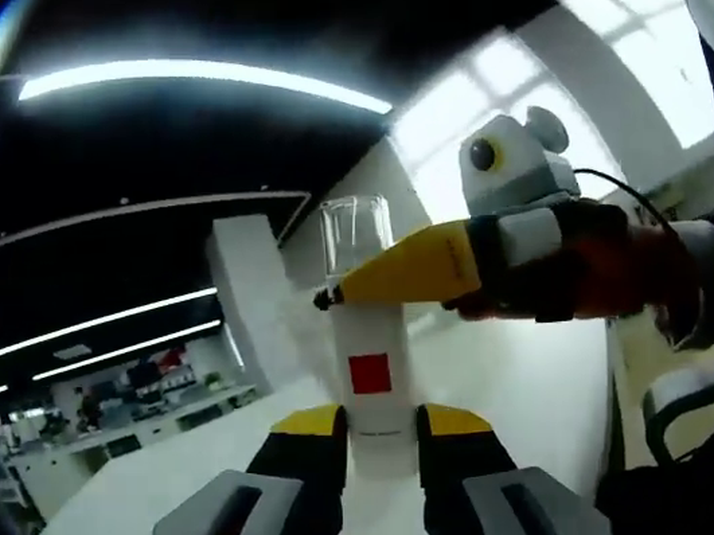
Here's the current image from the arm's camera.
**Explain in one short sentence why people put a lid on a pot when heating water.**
A lid traps heat so the water boils faster.

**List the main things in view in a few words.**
white bottle, gripper fingers, another robot gripper, ceiling lights, windows, white table

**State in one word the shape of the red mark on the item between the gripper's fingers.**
square

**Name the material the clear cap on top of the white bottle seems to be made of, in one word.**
plastic

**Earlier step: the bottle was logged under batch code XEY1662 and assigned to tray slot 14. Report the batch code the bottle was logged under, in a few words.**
batch code XEY1662

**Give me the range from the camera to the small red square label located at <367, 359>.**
0.1 metres

